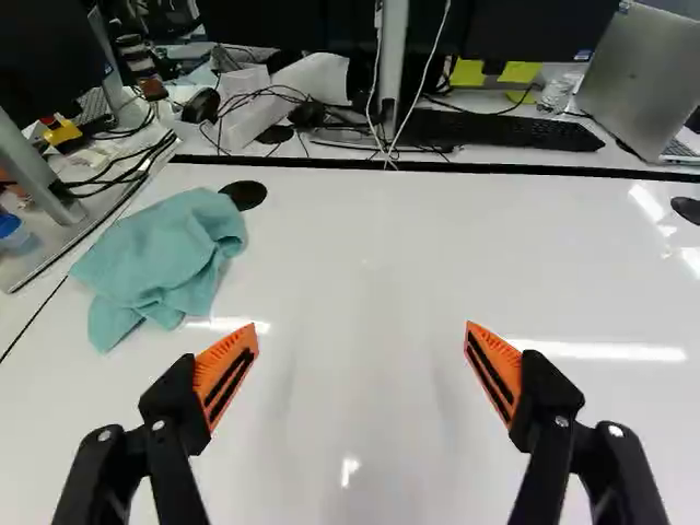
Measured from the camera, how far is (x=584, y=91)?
2.177 feet

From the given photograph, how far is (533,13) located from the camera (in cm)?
44.9

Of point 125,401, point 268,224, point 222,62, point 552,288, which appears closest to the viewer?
point 125,401

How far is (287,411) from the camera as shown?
258 mm

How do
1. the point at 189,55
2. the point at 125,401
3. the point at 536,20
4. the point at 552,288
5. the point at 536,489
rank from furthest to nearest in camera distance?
the point at 189,55 → the point at 536,20 → the point at 552,288 → the point at 125,401 → the point at 536,489

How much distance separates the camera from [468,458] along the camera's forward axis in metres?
0.235

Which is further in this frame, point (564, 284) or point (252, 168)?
point (252, 168)

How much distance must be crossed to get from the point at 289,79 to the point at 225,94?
0.514 feet

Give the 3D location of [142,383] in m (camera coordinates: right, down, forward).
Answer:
(-0.229, 0.117, 0.271)

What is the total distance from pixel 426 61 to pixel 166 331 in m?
0.640

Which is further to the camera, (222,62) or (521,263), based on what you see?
(222,62)

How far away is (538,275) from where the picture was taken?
36.3 centimetres

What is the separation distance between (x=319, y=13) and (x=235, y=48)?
247mm

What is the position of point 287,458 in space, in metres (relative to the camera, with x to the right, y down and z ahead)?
(-0.066, 0.168, 0.234)

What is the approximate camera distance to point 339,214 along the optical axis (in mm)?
438

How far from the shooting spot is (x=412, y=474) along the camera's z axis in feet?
0.749

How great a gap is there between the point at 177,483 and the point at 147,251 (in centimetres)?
32.8

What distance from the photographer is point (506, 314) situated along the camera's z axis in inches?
12.83

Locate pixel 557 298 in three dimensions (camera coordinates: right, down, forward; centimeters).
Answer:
(26.1, 3.3, 34.2)

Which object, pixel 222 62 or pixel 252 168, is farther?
pixel 222 62

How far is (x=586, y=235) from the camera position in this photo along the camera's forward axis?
1.353 feet

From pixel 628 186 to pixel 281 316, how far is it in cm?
68.2

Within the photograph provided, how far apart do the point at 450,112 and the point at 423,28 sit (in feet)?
0.602
